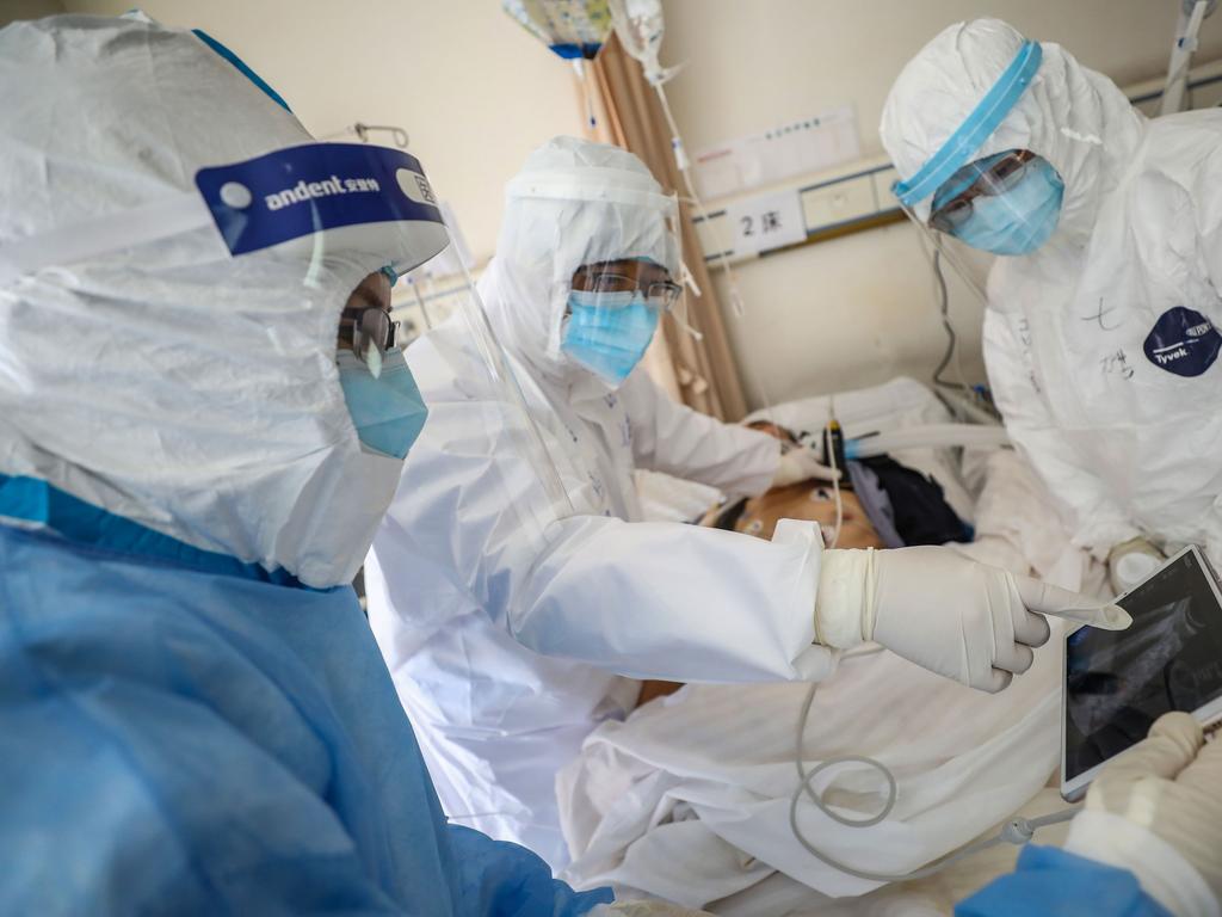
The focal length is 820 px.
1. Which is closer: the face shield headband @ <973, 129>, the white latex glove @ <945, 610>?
white latex glove
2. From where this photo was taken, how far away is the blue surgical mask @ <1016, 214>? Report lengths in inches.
33.7
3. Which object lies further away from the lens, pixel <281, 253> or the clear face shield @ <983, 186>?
clear face shield @ <983, 186>
